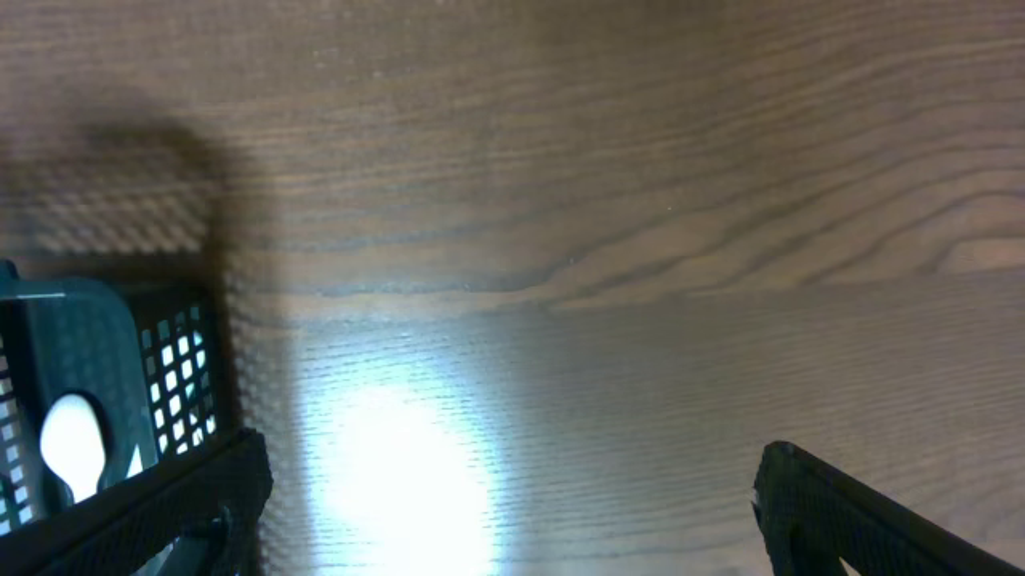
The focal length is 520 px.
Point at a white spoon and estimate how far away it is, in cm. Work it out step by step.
Position in the image: (72, 450)
Edge pixels: (44, 458), (102, 438)
Span in the image = √((102 − 44)² + (458 − 438)²) = 61 px
Physical span ≈ 3.3 cm
Depth = focal length × physical span / span in the image = 520 × 3.3 / 61 = 28.1 cm
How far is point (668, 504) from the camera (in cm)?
32.1
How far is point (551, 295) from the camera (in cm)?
29.3
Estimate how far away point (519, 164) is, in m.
0.28
